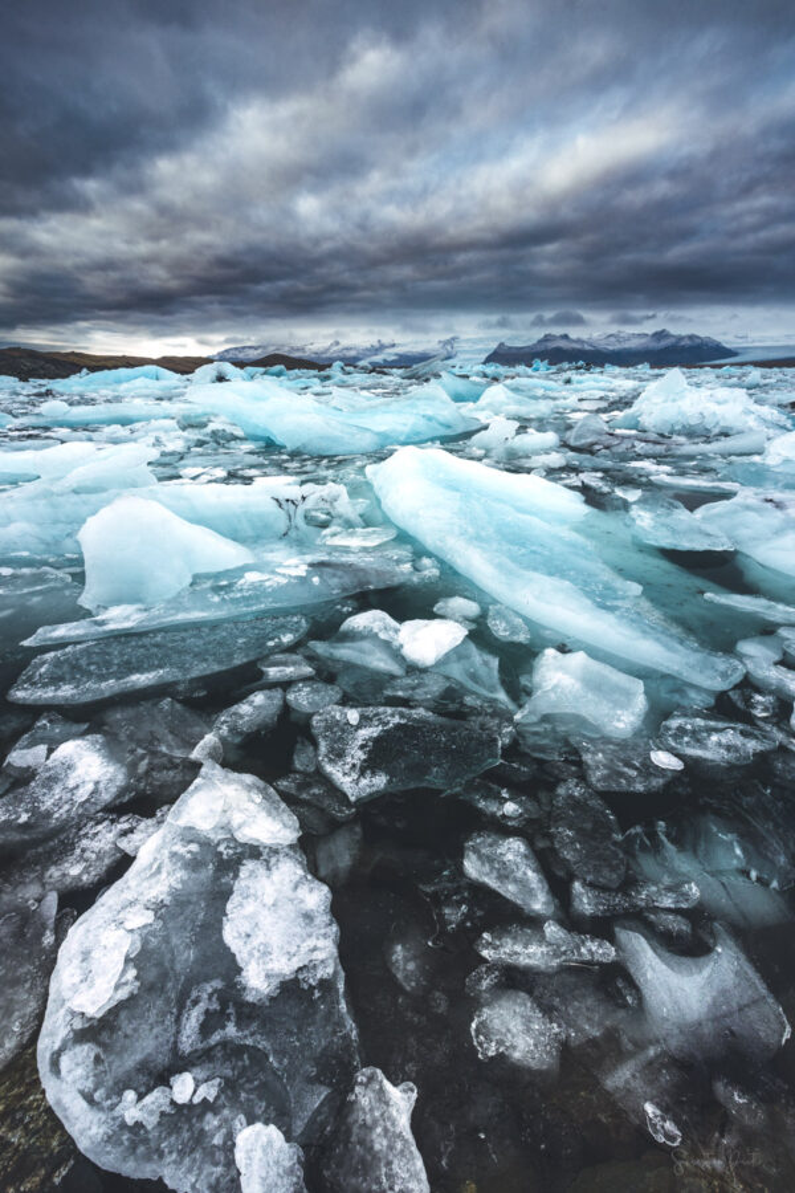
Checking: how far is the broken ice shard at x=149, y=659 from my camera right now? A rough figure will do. 3.0m
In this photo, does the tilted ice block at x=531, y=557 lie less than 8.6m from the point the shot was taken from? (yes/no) yes
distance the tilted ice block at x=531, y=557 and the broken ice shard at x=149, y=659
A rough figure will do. 2.4m
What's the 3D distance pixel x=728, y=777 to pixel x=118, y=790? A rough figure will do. 2.4m
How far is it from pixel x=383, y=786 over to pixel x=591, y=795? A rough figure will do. 0.8m
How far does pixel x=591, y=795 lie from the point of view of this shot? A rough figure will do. 2.3m
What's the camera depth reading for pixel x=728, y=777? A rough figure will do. 2.3m
